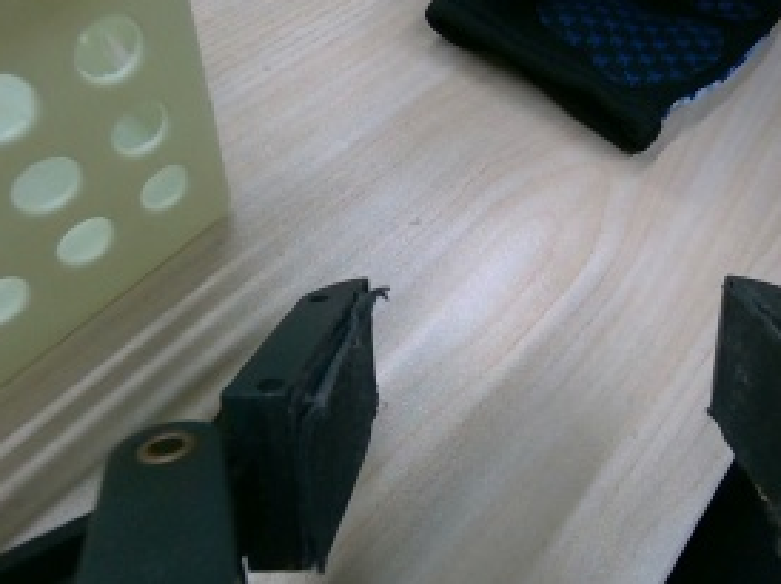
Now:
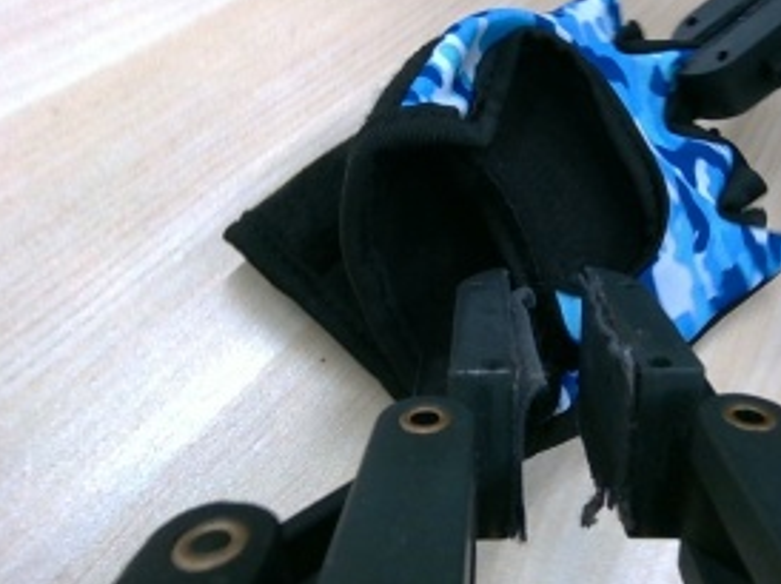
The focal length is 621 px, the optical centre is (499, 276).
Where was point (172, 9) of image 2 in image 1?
out of view
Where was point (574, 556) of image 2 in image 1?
[706, 195]
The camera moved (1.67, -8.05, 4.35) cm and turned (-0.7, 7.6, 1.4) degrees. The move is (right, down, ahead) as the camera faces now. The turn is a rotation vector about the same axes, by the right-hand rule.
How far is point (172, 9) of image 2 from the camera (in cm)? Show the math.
Same point in image 1: out of view, so can't triangulate
Depth by eye ≈ 16.2 cm
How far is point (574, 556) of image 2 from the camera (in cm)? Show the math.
Same point in image 1: (706, 195)
Lens distortion: small
Without the rotation = (706, 195) rotated by (0.7, -7.6, -1.4) degrees = (616, 186)
Parallax in y = 186 - 556 = -370 px
Pixels from centre = 186 - 276 = -90 px
Depth = (focal length * move down - pixels from centre * move ahead) / parallax = (621 * (-8.05) - (-90) * 4.35) / (-370) = (-4999.05 - (-391.5)) / (-370) = -4607.55 / (-370) = 12.5 cm
